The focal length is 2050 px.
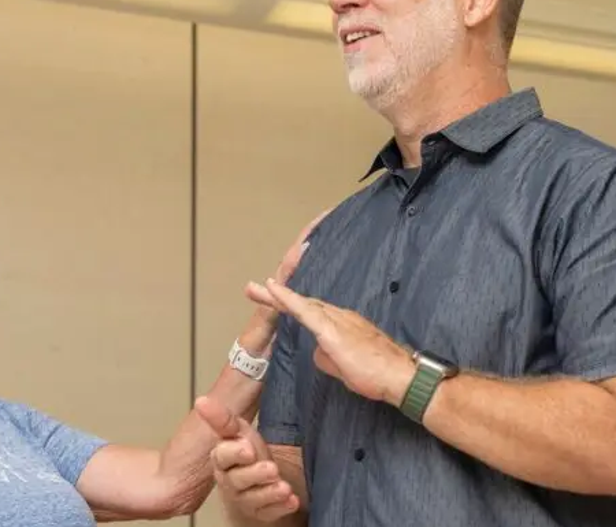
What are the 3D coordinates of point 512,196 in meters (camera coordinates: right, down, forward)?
(0.23, -0.08, 2.30)

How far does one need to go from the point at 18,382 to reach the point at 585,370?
4.74 m

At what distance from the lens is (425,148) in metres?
2.42

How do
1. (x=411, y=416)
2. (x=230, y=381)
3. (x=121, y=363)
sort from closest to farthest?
(x=411, y=416) < (x=230, y=381) < (x=121, y=363)

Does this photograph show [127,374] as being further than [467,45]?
Yes

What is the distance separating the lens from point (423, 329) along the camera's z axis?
229 cm

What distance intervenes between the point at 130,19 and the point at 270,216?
840 mm

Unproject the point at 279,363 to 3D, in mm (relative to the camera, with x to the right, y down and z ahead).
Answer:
(-35, 127, 2594)

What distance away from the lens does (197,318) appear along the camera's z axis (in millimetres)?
7086

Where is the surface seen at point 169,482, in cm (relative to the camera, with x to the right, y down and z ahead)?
(-20, 31, 289)

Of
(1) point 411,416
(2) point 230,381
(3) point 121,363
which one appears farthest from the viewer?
(3) point 121,363

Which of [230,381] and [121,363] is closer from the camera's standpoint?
[230,381]

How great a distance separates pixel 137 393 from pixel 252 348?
4232mm

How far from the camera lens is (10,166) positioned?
6.77 meters

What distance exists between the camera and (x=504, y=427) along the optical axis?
2.09m

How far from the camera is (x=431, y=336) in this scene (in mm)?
2274

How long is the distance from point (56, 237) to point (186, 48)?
857 millimetres

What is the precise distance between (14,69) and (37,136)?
9.1 inches

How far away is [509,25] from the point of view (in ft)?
8.49

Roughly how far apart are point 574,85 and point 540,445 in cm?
604

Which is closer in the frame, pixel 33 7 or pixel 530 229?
pixel 530 229

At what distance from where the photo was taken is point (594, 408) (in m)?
2.11

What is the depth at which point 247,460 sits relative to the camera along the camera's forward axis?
237cm
